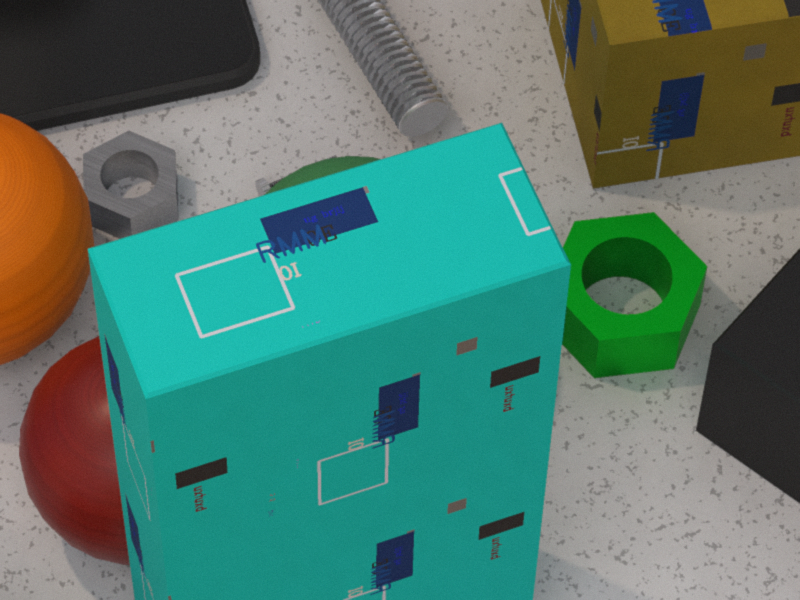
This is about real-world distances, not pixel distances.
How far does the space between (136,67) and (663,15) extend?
15.9 centimetres

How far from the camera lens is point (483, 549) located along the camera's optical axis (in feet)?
2.437

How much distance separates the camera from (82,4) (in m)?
0.896

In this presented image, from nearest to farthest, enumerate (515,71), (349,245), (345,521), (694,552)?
1. (349,245)
2. (345,521)
3. (694,552)
4. (515,71)

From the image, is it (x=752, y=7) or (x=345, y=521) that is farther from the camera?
(x=752, y=7)

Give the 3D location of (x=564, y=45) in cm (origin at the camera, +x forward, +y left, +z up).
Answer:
(88.1, -4.7, 7.3)

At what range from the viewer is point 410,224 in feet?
2.125

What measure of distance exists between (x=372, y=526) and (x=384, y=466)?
2.7 cm

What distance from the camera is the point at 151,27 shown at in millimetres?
892

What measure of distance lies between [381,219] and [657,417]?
20.7 cm

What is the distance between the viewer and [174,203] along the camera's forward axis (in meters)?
0.858

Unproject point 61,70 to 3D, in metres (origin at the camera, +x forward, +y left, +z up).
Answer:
(0.883, 0.097, 0.066)

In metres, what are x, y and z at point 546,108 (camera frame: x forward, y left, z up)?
(0.889, -0.042, 0.055)

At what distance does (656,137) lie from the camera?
0.857 meters

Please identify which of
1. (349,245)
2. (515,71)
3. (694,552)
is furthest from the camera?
(515,71)

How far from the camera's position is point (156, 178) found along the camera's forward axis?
868mm

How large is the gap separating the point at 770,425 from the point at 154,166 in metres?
0.189

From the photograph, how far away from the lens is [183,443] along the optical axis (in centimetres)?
64.6

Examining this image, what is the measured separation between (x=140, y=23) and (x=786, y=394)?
22.8 centimetres

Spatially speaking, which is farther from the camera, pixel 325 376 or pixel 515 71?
pixel 515 71

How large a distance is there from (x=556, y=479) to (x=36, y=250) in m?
0.151

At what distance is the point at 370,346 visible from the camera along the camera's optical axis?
0.642 m

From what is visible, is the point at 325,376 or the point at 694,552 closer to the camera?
the point at 325,376
